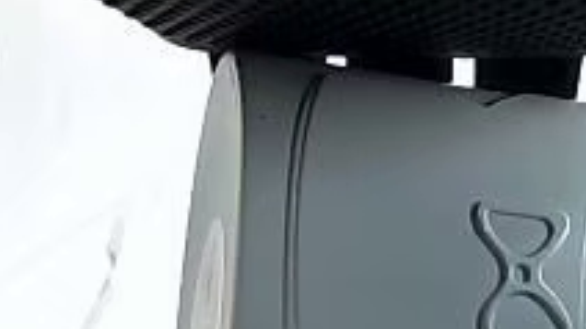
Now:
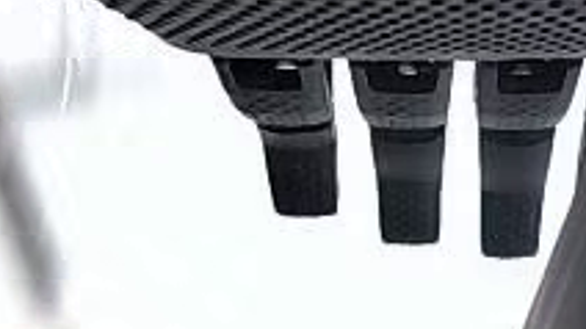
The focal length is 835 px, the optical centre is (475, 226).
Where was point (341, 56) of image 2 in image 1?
on the gripper
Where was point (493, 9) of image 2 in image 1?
on the gripper
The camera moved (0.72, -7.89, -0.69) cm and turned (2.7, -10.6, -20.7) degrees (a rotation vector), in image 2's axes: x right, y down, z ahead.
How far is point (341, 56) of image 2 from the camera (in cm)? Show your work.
Same point in image 1: it moves with the camera, so can't triangulate
Estimated depth ≈ 10.7 cm
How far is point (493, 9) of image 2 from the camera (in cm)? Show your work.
Same point in image 1: it moves with the camera, so can't triangulate
Estimated depth ≈ 8.4 cm
